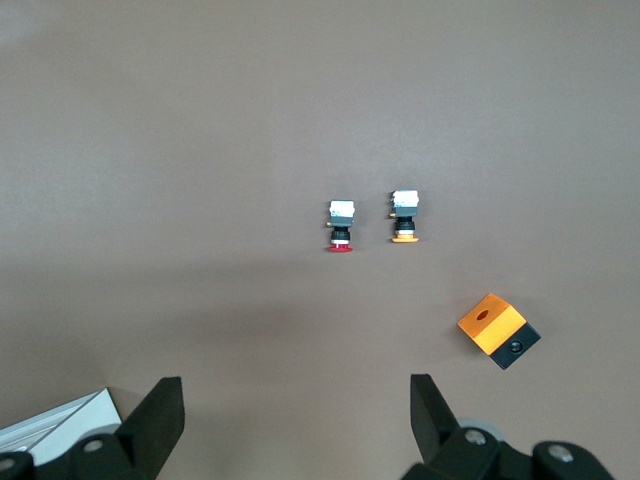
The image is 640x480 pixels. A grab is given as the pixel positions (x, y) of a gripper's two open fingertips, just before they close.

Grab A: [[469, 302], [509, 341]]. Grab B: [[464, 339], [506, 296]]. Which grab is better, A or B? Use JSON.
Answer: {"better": "B", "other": "finger_hits_object"}

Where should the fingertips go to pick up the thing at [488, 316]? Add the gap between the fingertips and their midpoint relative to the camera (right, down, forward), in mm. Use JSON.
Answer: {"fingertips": [[477, 351], [517, 308]], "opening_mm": 85, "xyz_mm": [256, 130, 563]}

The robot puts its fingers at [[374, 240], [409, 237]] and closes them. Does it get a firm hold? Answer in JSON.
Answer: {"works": false, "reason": "finger_hits_object"}

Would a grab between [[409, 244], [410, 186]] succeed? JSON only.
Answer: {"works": true}

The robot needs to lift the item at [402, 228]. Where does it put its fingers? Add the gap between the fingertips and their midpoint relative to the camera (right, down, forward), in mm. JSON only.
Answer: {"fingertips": [[385, 216], [420, 215]], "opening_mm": 53, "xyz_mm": [122, -39, 588]}

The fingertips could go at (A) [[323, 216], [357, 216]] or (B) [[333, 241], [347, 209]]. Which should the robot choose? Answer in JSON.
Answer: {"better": "A", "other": "too_narrow"}

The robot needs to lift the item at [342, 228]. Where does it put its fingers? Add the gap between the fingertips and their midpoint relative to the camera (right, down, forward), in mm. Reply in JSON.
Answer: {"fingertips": [[322, 225], [358, 225]], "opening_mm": 54, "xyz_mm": [28, -24, 593]}

